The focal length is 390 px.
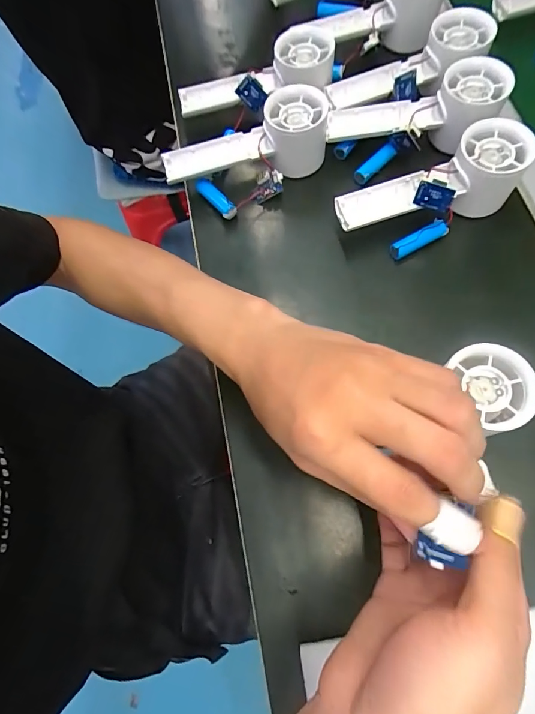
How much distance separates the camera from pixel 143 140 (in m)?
0.694

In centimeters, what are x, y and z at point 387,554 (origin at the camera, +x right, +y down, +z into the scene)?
(7.0, 11.4, 22.6)

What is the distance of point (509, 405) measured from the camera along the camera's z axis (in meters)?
0.251

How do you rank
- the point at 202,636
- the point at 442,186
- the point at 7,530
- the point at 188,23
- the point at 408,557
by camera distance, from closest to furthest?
the point at 408,557 → the point at 7,530 → the point at 442,186 → the point at 202,636 → the point at 188,23

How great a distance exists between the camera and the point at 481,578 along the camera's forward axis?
157 millimetres

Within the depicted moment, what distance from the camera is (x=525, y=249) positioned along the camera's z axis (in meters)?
0.344

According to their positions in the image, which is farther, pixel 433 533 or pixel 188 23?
pixel 188 23

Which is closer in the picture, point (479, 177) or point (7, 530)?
point (7, 530)

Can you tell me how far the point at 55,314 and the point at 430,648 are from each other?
550 millimetres

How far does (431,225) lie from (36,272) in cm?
32.7

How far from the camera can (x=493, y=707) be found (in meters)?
0.137

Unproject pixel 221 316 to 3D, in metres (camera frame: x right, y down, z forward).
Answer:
(-0.029, -0.025, 0.239)

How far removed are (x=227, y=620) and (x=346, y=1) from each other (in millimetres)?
723

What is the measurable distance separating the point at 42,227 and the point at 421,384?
0.314m

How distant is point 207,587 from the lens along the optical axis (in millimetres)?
431

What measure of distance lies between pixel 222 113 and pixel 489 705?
19.20 inches

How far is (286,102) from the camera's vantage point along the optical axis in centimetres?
35.8

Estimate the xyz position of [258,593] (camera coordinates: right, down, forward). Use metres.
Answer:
(-0.007, 0.166, 0.273)

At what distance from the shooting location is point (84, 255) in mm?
309

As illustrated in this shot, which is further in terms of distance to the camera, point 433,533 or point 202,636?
point 202,636

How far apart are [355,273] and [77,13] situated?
0.556 metres

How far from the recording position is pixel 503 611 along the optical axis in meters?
0.147

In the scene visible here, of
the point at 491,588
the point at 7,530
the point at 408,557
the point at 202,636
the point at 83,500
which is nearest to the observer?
the point at 491,588
